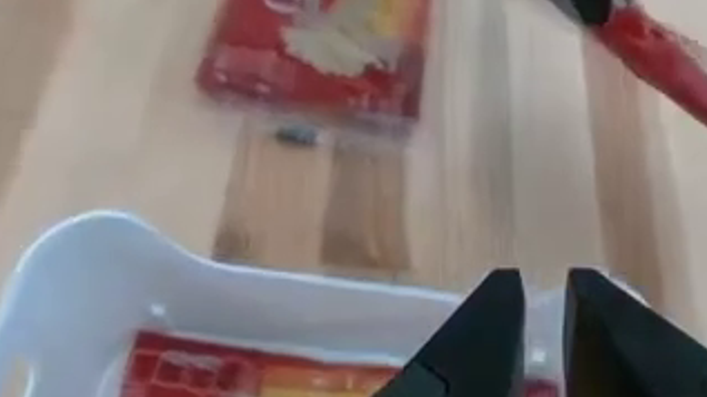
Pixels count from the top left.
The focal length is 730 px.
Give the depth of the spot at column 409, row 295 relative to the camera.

~10.1 in.

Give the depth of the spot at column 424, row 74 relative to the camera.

~14.8 in.

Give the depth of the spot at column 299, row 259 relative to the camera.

~12.4 in.

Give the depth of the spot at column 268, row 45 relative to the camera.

~14.4 in.

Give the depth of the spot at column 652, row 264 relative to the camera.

~12.9 in.

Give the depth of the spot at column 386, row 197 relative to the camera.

~13.2 in.

